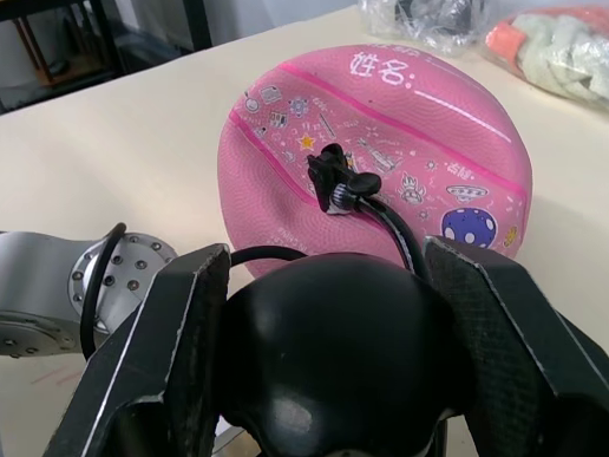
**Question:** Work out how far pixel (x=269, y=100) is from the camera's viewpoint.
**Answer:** 9.9 in

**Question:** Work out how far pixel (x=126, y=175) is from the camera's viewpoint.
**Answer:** 17.9 in

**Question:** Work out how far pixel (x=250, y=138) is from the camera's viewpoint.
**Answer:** 9.8 in

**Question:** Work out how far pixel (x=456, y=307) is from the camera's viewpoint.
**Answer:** 3.3 in

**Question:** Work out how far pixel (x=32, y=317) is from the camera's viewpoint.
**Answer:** 7.9 in

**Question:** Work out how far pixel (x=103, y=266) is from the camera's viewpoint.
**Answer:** 8.2 in

